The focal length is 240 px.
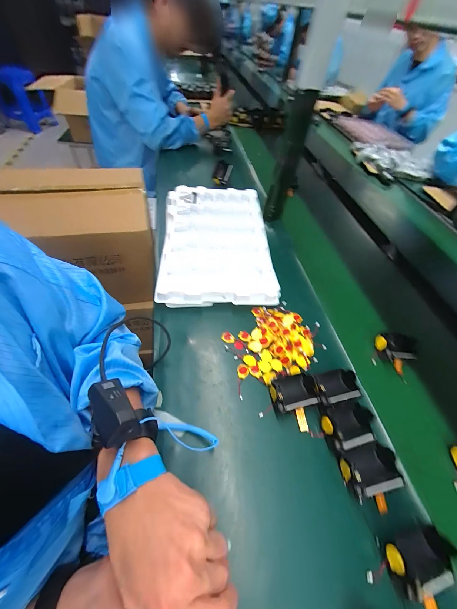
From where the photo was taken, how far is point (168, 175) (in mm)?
1089

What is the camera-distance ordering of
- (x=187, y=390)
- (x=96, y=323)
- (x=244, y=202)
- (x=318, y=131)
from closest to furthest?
1. (x=96, y=323)
2. (x=187, y=390)
3. (x=244, y=202)
4. (x=318, y=131)

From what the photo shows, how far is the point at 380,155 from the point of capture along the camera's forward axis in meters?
1.04

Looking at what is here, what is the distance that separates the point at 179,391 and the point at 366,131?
160.9cm

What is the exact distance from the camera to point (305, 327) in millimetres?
493

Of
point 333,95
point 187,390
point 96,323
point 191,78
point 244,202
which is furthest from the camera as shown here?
point 191,78

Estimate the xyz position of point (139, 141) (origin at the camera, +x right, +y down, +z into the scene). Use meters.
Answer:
(-0.384, -0.704, 1.046)

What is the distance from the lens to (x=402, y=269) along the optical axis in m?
0.68

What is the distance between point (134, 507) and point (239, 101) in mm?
2670

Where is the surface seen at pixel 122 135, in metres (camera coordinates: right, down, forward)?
(-0.463, -0.737, 1.058)

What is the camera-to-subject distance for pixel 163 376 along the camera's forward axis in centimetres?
43.0

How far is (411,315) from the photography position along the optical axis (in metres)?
0.65

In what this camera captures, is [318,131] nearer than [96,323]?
No

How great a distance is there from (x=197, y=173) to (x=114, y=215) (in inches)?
19.59

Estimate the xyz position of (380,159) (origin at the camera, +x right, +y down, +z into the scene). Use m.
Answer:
(0.655, -0.623, 1.041)

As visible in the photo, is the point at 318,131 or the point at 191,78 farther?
the point at 191,78

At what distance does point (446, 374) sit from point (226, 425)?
58.3 cm

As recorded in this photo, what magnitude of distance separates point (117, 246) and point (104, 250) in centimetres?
3.7

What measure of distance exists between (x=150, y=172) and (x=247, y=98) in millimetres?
1547

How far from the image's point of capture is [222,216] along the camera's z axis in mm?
693

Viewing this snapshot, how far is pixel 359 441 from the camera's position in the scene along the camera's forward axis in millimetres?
355

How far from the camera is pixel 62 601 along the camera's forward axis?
227 mm

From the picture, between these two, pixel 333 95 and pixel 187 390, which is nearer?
pixel 187 390
